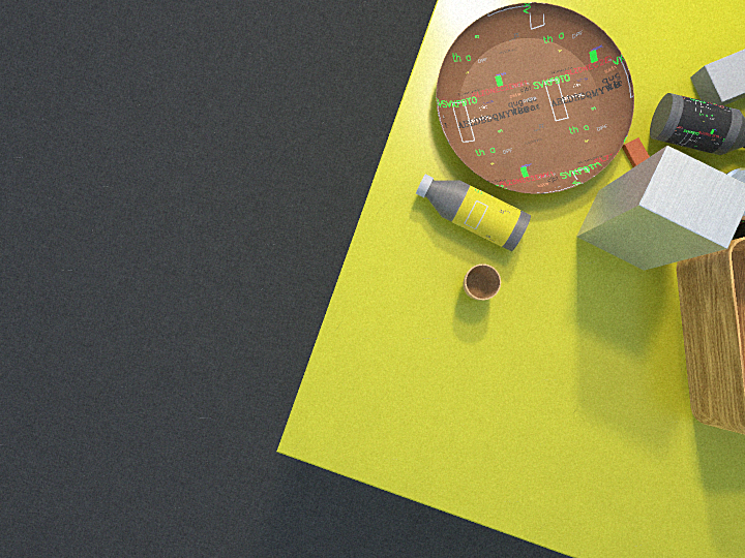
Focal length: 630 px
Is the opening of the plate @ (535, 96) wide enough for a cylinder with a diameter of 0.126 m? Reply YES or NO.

YES

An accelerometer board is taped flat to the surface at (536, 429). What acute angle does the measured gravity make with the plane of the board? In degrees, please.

90°

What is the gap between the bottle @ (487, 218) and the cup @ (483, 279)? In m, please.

0.037 m

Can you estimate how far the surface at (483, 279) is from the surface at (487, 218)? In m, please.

0.092 m

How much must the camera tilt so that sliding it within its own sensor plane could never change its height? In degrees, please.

6°

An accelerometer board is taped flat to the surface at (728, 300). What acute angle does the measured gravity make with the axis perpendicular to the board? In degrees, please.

88°

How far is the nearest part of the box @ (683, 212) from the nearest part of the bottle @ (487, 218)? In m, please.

0.077 m

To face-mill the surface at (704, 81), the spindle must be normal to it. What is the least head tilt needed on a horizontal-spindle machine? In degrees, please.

0°

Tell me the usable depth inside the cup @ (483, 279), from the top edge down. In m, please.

0.049 m

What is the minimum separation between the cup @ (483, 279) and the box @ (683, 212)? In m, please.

0.135 m

